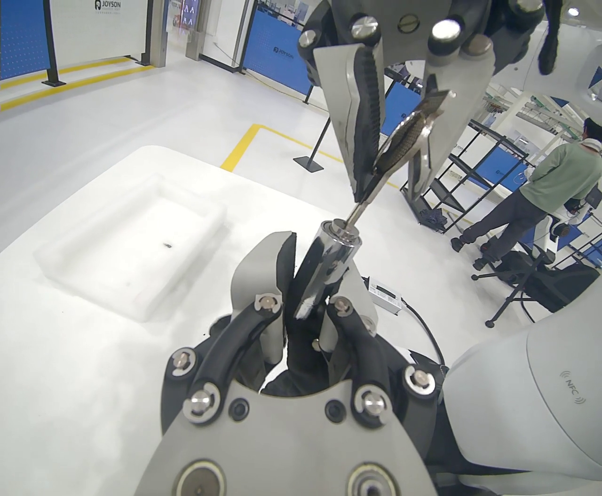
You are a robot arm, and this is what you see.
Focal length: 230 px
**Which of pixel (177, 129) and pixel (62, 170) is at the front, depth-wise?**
Closer: pixel (62, 170)

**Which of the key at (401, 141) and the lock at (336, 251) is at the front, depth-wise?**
Closer: the key

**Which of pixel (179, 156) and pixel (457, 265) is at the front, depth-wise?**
Closer: pixel (179, 156)

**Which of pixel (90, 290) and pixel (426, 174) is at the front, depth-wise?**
Closer: pixel (426, 174)

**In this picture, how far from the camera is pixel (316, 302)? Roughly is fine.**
Its depth is about 4 inches.

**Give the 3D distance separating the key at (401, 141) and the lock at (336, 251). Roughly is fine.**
approx 2 inches

